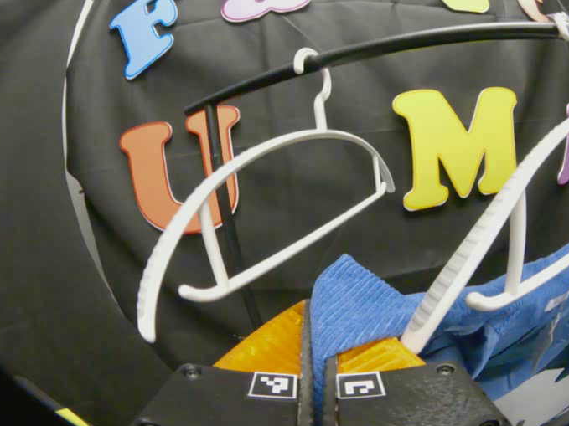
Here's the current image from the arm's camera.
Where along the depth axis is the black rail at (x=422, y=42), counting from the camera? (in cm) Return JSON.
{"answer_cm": 14.0}
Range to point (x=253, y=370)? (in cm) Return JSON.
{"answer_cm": 7.8}
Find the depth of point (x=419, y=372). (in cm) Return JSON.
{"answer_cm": 6.1}
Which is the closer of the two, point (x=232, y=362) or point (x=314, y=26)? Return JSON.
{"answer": "point (x=232, y=362)"}
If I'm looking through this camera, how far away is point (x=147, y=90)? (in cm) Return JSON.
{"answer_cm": 49.1}
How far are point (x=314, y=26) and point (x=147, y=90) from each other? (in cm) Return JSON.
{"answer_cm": 40.4}
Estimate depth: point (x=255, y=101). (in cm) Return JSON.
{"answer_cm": 48.4}
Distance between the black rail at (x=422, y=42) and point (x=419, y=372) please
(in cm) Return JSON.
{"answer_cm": 22.4}
